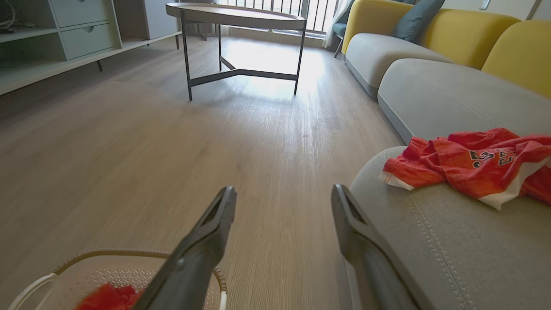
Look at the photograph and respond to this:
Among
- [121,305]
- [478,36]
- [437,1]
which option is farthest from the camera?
[437,1]

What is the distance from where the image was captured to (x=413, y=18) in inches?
81.27

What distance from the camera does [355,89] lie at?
186.5 cm

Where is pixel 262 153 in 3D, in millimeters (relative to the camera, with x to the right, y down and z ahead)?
(-53, -8, 1010)

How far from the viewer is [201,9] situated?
47.90 inches

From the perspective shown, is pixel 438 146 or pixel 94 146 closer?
pixel 438 146

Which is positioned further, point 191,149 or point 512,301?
point 191,149

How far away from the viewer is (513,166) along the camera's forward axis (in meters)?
0.288

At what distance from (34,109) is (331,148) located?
146.1 cm

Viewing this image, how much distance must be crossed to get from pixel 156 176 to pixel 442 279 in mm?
836

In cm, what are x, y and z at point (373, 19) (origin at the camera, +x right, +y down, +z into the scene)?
(98.4, -135.6, 235.0)

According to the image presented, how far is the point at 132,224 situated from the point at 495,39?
205.6 cm

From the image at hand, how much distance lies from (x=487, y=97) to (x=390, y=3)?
1972mm

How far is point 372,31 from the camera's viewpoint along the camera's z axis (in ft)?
7.871

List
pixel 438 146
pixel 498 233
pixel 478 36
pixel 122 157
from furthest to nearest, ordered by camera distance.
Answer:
pixel 478 36 → pixel 122 157 → pixel 438 146 → pixel 498 233

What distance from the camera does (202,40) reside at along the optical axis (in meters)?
2.892

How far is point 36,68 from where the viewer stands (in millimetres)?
1110

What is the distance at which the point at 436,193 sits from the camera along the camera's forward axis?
33.1 centimetres

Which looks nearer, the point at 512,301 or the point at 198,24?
the point at 512,301

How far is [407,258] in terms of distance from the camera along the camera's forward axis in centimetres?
29.8

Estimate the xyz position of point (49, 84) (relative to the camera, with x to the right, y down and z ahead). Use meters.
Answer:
(-1.375, -0.428, 1.439)

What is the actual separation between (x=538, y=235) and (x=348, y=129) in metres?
1.040

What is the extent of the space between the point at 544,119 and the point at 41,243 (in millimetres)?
1410
